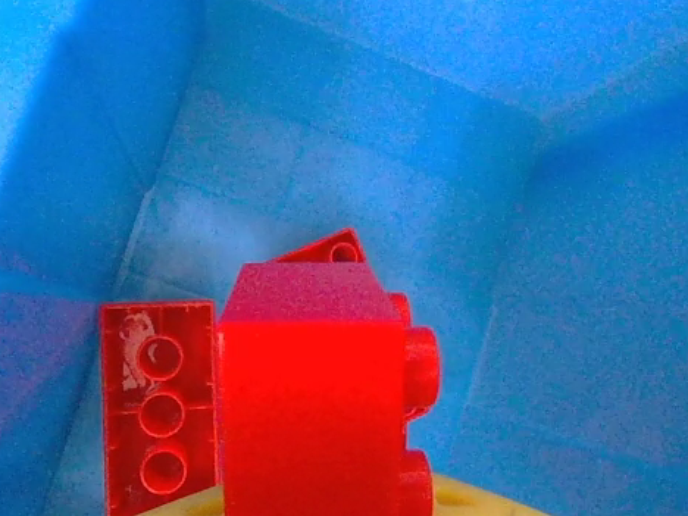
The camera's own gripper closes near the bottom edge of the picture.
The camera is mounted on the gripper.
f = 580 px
For a straight-on approach to the red lego seen at (312, 447), shift the end effector 2mm left and 31mm up.
